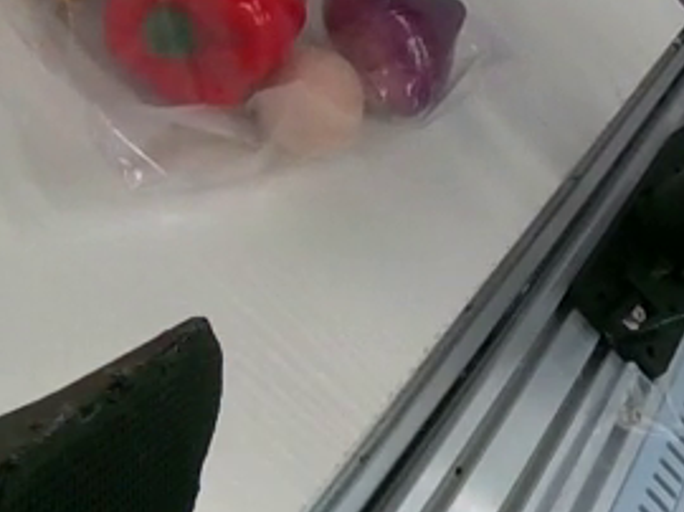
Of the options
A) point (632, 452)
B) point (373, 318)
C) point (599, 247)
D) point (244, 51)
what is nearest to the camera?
point (244, 51)

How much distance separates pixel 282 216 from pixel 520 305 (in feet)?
0.44

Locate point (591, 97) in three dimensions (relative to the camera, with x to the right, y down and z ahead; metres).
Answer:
(0.158, -0.101, 0.613)

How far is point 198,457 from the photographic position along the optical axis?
148 millimetres

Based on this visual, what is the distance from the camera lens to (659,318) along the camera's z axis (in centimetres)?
51.8

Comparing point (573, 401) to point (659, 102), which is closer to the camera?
point (573, 401)

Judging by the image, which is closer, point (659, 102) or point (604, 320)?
point (604, 320)

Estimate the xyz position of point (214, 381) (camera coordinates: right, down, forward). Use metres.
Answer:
(-0.019, 0.019, 0.156)

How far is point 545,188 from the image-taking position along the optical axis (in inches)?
21.59

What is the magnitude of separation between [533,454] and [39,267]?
0.23 metres

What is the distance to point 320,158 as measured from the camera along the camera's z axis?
0.47 metres

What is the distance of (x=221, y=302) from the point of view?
0.41m

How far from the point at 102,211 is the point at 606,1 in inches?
16.53

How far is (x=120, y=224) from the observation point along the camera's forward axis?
1.330 feet

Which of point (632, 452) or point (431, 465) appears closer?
point (431, 465)

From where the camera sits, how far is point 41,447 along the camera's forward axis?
0.10 meters

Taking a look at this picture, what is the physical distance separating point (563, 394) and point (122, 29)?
0.26 m

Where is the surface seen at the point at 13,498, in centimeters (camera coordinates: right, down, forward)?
(-3.0, 2.2, 9.9)

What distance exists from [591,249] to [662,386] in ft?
0.28

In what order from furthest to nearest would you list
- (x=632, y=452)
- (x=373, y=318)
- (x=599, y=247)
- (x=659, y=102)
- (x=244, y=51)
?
1. (x=659, y=102)
2. (x=599, y=247)
3. (x=632, y=452)
4. (x=373, y=318)
5. (x=244, y=51)

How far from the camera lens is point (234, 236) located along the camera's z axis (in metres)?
0.43

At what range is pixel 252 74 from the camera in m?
0.42

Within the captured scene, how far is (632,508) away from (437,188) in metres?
0.19
